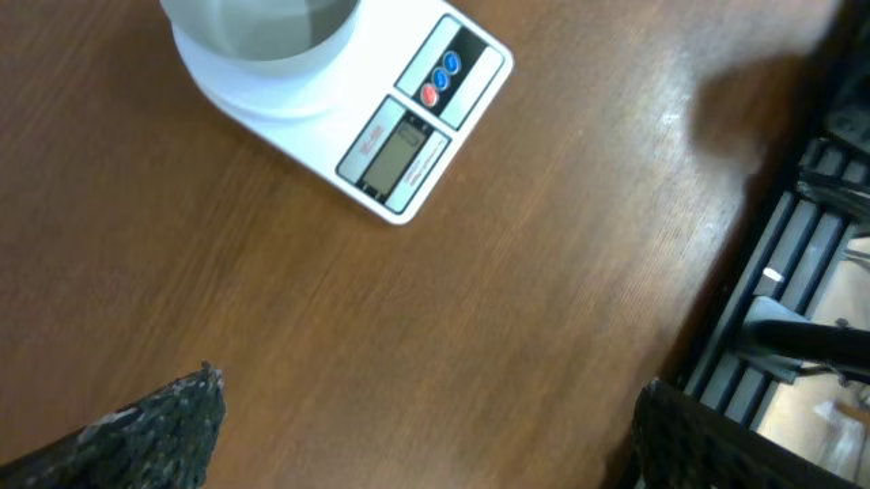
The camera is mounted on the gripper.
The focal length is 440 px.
<question>In the eye-in-hand camera, how far vertically is the bowl located at (258, 27) from the gripper's approach line?</question>
<answer>up by 74mm</answer>
<question>What move do the gripper fingers need, in their own frame, to reach the scale located at (407, 136)?</question>
<answer>left by 20mm, up by 4mm and forward by 243mm</answer>
<question>distance left right from fingers to the bowl located at (258, 27)?</question>
<answer>left by 117mm</answer>
<question>how much further forward from the fingertips to the bowl located at (258, 27)</question>
<answer>252mm</answer>
